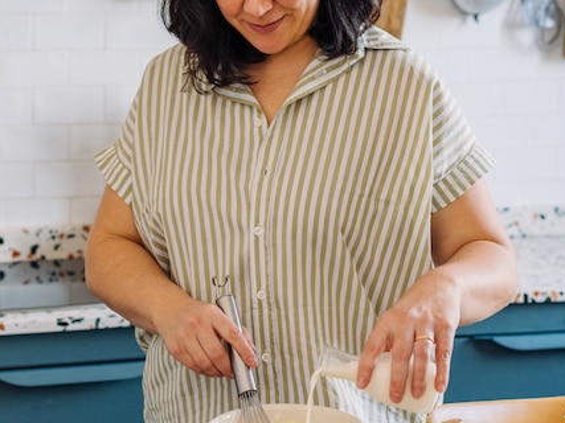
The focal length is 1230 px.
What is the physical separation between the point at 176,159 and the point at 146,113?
3.6 inches

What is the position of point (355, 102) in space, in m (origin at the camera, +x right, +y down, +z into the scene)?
(0.09, -0.13, 1.48)

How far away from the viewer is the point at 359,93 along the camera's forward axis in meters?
1.49

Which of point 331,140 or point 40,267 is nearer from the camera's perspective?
point 331,140

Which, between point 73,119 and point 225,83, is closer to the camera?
point 225,83

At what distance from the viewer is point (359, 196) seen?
1.48 metres

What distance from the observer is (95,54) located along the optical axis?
280 cm

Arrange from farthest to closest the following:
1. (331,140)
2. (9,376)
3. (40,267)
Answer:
(40,267) → (9,376) → (331,140)

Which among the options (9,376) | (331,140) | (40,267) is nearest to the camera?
(331,140)

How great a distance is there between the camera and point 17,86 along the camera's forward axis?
9.07 feet

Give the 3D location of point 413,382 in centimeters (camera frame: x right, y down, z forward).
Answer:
(12, 16, 117)

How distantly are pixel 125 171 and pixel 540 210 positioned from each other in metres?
1.75

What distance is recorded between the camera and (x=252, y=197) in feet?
4.82

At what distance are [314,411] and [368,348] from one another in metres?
0.08

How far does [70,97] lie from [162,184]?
132 centimetres

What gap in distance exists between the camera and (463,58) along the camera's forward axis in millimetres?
3053

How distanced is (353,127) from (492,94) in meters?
1.67

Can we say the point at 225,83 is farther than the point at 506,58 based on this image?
No

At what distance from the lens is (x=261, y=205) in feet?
4.80

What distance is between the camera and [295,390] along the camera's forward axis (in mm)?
1483

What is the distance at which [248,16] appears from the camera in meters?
1.43

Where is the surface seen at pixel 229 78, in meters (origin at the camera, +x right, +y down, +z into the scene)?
(-0.06, -0.16, 1.50)

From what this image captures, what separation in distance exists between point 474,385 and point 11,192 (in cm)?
112
